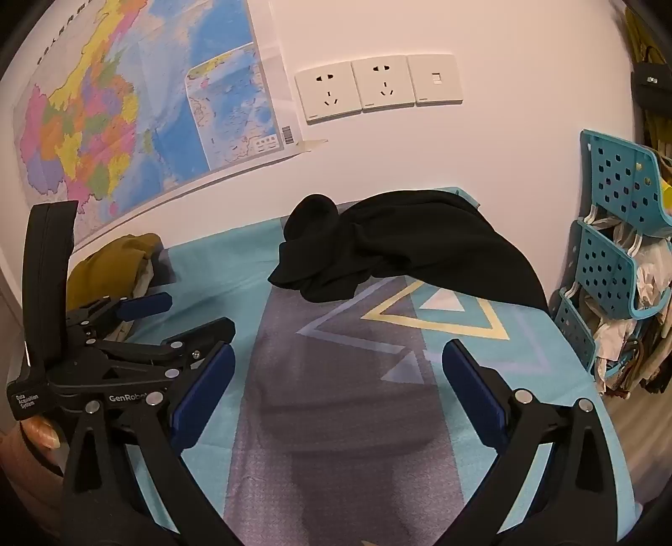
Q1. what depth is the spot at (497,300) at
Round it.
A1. 23 centimeters.

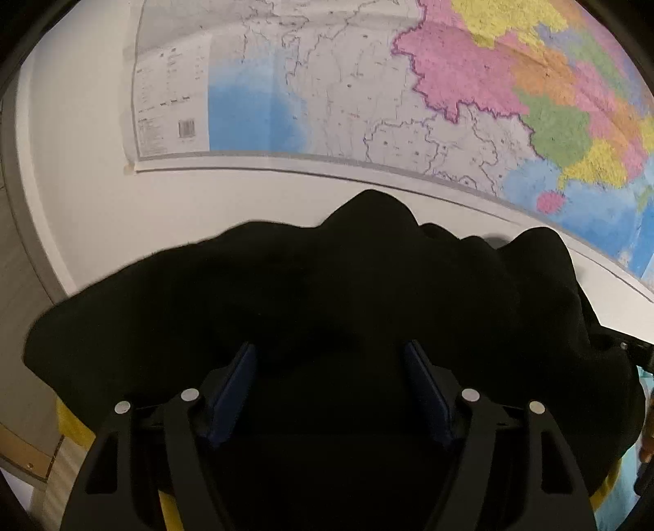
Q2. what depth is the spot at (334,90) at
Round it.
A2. 17 centimeters.

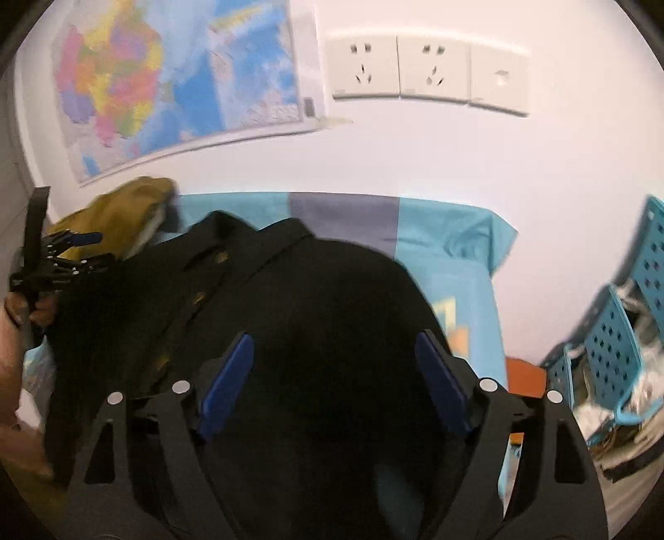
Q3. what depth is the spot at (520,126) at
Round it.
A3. 22 centimeters.

